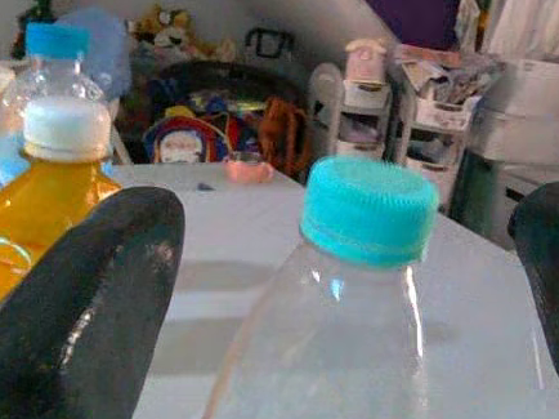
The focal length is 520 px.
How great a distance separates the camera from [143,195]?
95 mm

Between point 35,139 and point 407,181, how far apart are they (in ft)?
0.466

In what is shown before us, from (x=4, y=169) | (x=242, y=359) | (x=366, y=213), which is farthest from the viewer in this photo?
(x=4, y=169)

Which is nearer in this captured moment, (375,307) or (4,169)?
(375,307)

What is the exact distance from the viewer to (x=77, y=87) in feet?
0.917

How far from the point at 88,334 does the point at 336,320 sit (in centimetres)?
6.0

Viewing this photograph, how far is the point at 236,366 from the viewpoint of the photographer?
0.126m

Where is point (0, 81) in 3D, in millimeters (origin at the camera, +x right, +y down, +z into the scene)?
(-191, -88, 363)

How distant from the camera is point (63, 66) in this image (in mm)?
276

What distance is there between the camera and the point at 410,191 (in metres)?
0.102

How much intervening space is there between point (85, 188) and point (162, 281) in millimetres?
123

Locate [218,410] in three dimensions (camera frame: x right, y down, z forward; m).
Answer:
(-0.015, 0.048, 0.129)

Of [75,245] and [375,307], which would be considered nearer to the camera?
[75,245]

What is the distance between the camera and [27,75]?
0.278 m

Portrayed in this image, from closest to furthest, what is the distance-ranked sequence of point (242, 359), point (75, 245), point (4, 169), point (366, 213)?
point (75, 245)
point (366, 213)
point (242, 359)
point (4, 169)

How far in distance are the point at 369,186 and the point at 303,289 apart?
1.12 inches

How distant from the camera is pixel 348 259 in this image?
10.4cm

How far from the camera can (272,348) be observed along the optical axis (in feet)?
0.388

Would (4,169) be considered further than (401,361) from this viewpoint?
Yes

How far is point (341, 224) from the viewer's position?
0.331 feet

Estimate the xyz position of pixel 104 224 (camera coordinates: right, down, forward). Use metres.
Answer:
(-0.025, 0.002, 0.078)
